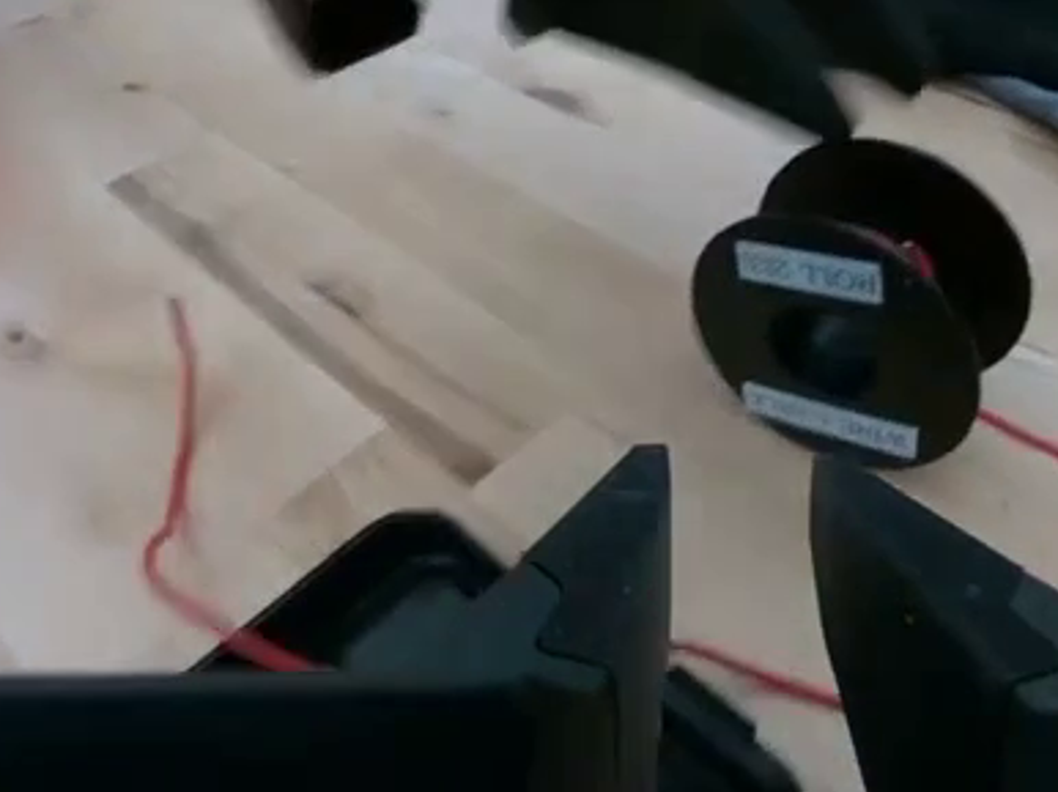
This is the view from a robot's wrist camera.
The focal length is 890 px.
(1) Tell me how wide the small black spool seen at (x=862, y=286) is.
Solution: The small black spool seen at (x=862, y=286): about 0.070 m.
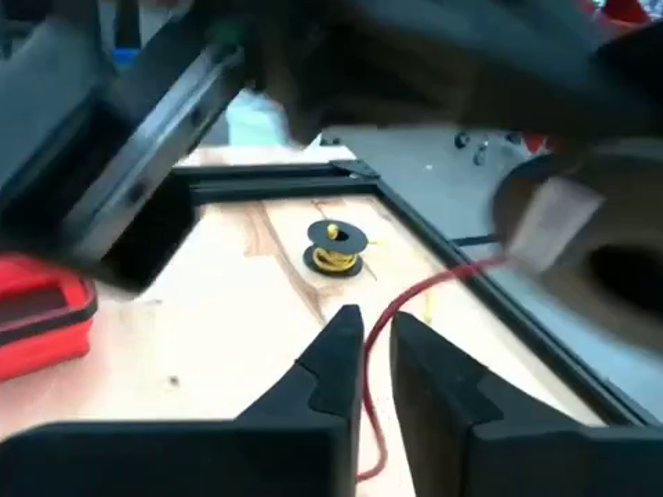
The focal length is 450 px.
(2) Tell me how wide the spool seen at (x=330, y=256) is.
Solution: The spool seen at (x=330, y=256): about 0.052 m.
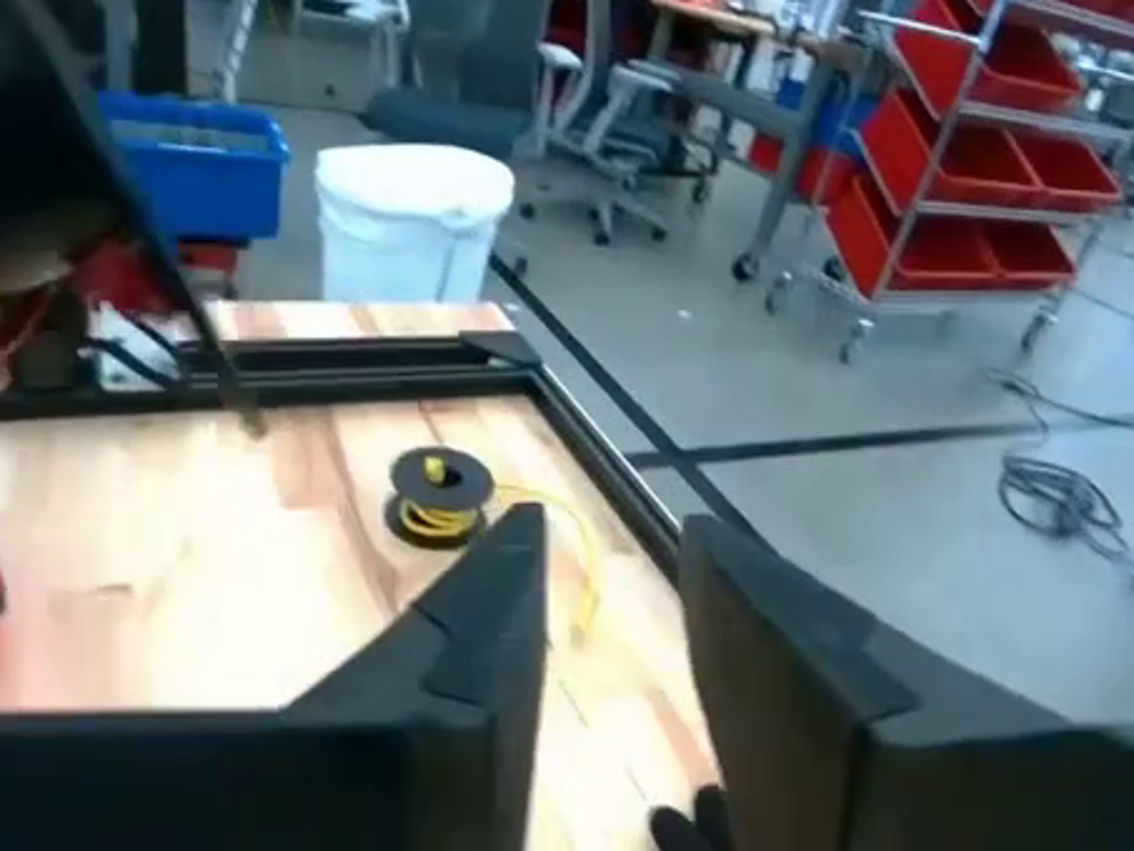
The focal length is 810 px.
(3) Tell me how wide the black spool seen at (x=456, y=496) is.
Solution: The black spool seen at (x=456, y=496): about 0.053 m.
